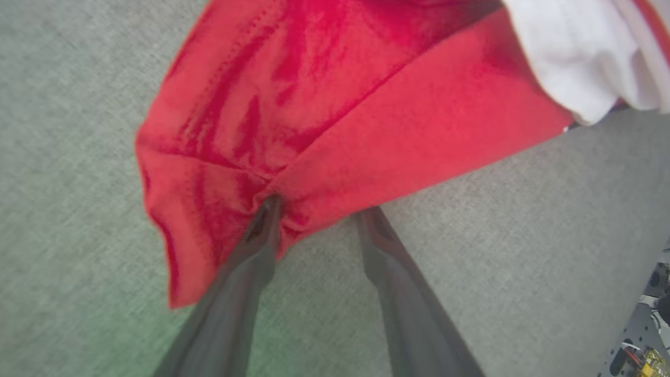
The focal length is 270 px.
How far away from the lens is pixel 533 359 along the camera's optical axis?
0.115m

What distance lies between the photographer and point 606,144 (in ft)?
0.378

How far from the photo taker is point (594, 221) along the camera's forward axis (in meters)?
0.116

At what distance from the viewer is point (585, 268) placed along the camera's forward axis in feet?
0.389

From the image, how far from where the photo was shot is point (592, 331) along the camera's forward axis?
124 mm

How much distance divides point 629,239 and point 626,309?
0.120 feet

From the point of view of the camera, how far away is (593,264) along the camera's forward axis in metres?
0.120

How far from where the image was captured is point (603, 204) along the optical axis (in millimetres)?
117

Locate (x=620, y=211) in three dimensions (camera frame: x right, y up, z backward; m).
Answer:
(0.132, -0.011, -0.121)

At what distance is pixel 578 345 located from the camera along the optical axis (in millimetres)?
122

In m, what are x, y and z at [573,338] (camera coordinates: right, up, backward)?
(0.109, -0.069, -0.121)

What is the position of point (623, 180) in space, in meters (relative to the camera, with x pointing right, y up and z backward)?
(0.131, 0.004, -0.119)

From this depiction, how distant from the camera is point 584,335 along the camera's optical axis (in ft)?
0.404
